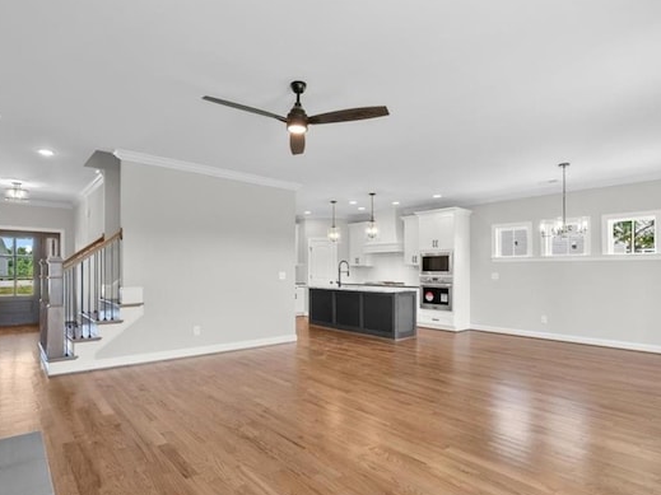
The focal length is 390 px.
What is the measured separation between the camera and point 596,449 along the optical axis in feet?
9.04

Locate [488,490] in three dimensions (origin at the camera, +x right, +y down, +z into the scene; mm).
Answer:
(897, 1388, 2227)

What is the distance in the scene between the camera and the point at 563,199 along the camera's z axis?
6995mm

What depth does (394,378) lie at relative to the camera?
14.7 feet

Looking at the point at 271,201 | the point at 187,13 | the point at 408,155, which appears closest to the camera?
the point at 187,13

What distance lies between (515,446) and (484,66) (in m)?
2.75

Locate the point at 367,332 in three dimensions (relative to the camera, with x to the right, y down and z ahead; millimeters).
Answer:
(688, 1617, 7360)

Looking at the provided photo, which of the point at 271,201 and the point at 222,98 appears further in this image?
the point at 271,201

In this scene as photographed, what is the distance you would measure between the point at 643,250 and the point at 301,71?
637 centimetres

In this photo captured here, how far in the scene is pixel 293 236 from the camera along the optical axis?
6.71 meters

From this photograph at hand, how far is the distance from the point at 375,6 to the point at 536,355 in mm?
5418

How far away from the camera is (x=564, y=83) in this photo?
3.20 m

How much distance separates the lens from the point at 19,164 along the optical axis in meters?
5.51

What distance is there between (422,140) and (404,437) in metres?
3.15

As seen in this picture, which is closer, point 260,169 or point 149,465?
point 149,465

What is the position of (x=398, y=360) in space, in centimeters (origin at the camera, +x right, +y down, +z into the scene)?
(92, 156, 536)

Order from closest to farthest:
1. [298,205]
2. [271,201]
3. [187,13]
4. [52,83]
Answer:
1. [187,13]
2. [52,83]
3. [271,201]
4. [298,205]

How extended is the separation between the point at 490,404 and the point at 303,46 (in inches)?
134

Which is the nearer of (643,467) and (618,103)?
(643,467)

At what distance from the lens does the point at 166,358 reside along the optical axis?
5.12 m

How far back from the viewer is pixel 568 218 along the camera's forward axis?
713 cm

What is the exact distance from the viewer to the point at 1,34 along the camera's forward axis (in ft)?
7.99

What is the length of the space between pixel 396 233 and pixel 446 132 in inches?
202
